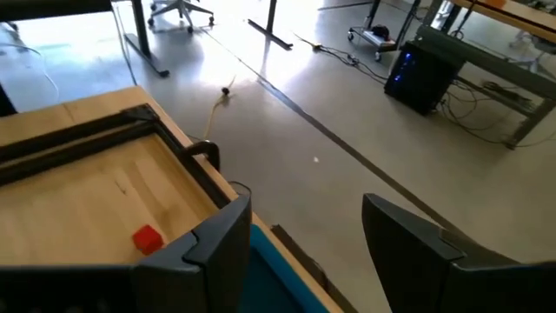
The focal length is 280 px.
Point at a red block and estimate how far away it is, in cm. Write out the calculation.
Pixel: (148, 238)
Edges: (139, 249), (156, 231)
Size in pixels = √((156 − 139)² + (249 − 231)²) = 25 px
Physical size ≈ 3.4 cm
Depth = focal length × physical size / size in pixels = 280 × 3.4 / 25 = 38.1 cm
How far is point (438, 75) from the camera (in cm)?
240.2
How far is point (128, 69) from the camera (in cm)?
230.4
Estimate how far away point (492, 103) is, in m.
2.993
